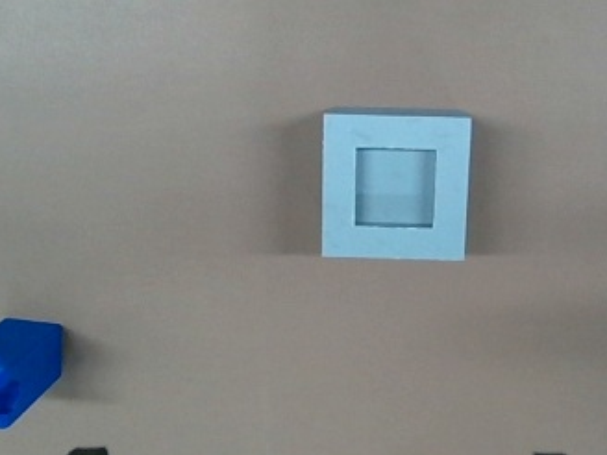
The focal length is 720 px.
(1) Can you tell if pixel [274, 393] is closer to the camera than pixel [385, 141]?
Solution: No
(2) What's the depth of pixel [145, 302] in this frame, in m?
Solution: 0.556
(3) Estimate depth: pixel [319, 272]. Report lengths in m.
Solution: 0.537
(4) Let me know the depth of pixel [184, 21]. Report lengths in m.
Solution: 0.509
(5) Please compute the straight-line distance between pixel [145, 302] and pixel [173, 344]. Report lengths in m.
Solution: 0.039
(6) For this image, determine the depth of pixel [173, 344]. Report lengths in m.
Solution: 0.562
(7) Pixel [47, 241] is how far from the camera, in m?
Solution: 0.554
